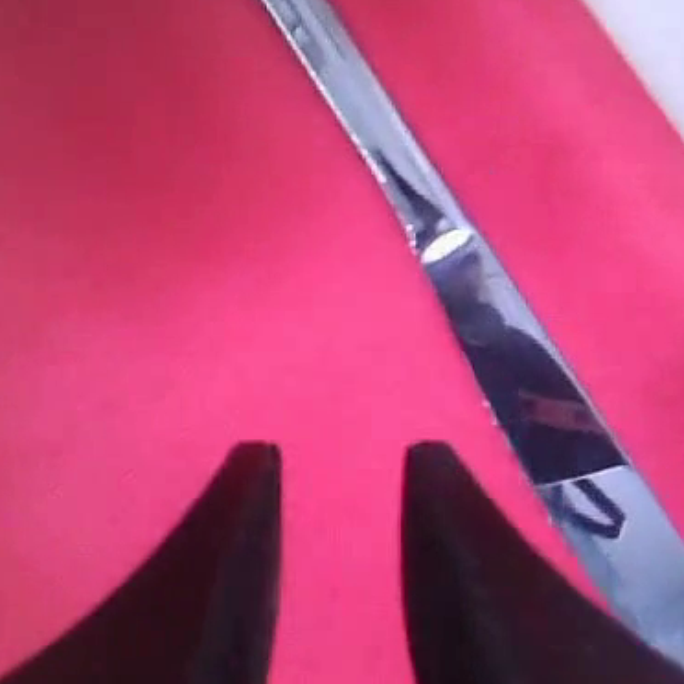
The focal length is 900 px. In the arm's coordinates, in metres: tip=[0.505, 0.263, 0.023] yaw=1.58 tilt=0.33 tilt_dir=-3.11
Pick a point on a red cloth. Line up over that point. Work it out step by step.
Red cloth: pixel (74, 236)
Where the gripper would land: (344, 443)
Gap right in the picture ~ -0.048 m
Gap up in the picture ~ 0.035 m
Picture right, in the arm's axes = (cos(yaw), sin(yaw)) = (cos(1.58), sin(1.58)) = (-0.009, 1.000)
Picture up, in the arm's axes = (-sin(yaw), cos(yaw)) = (-1.000, -0.009)
Move = gap right * picture right + gap up * picture up = -0.048 * (-0.009, 1.000) + 0.035 * (-1.000, -0.009) = (-0.035, -0.048) m
Goal = tip + move = (0.505, 0.263) + (-0.035, -0.048) = (0.470, 0.215) m
Length of the move = sqrt((-0.035)**2 + (-0.048)**2) = 0.059 m
Lined up before the move (within 0.02 m)? 0.059 >= 0.02, so no
